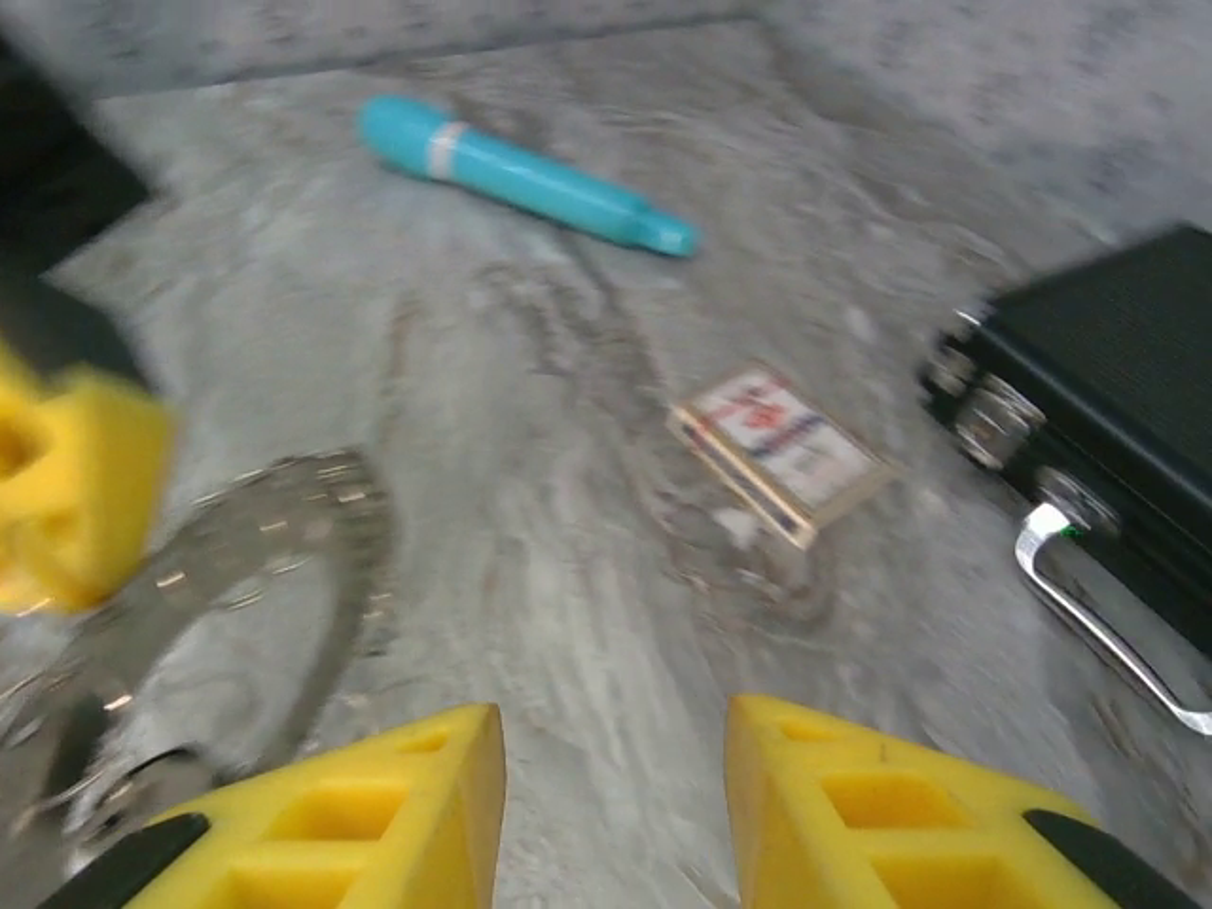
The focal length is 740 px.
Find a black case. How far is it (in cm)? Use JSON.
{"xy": [1118, 389], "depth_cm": 31.7}
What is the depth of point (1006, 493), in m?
0.360
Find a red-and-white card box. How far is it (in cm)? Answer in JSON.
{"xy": [781, 449], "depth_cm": 34.1}
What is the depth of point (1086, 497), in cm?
31.8
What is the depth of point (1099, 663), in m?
0.302
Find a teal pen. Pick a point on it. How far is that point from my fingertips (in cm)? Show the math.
Where the fingertips would meet: at (616, 735), depth ~ 9.3 cm
Teal pen: at (521, 180), depth ~ 46.0 cm
Forward = object depth - fingertip depth = 46.0 - 9.3 = 36.7 cm
Right of the fingertips ~ -5.5 cm
Down from the fingertips ~ -20.7 cm
Distance = sqrt(forward**2 + right**2 + down**2) = sqrt(36.7**2 + (-5.5)**2 + (-20.7)**2) = 42.5 cm
